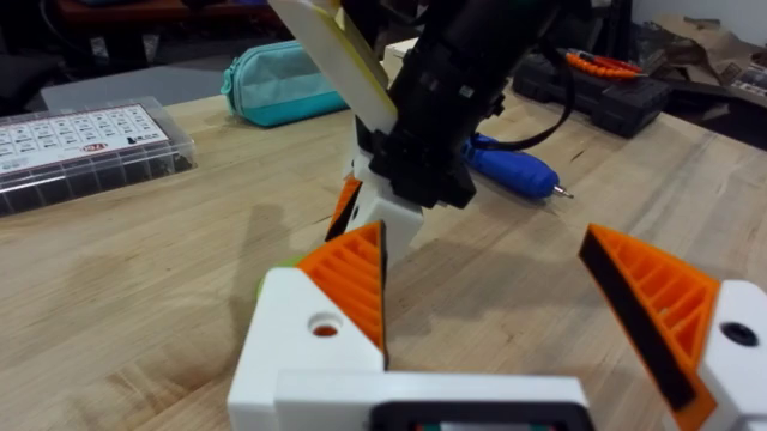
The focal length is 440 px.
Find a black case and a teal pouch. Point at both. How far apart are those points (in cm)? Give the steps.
Black case: at (599, 89), depth ≈ 72.5 cm
Teal pouch: at (282, 82), depth ≈ 57.3 cm
Difference in the image plane ≈ 49.5 cm
Depth difference = 72.5 - 57.3 = 15.2 cm
Distance = sqrt(difference in the image plane^2 + depth difference^2) = sqrt(49.5^2 + 15.2^2) = 51.8 cm
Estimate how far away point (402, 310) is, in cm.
36.4
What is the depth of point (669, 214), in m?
0.54
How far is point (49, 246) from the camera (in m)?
0.37
